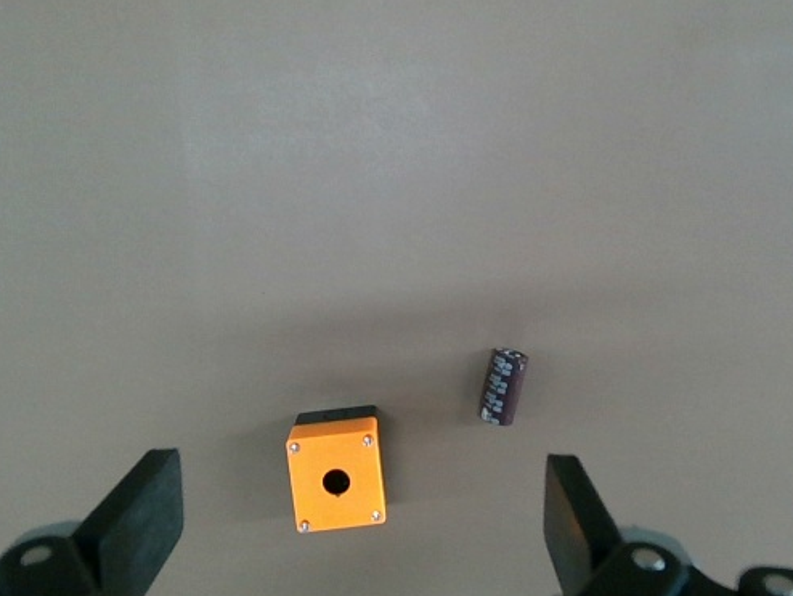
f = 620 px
Could you tell me the width of the dark cylinder, in inches?

approximately 1.3 inches

how long is the dark cylinder actually, not in the image
[inches]

approximately 2.6 inches

What's the depth of the orange cube in this frame, in inches?

approximately 19.9 inches

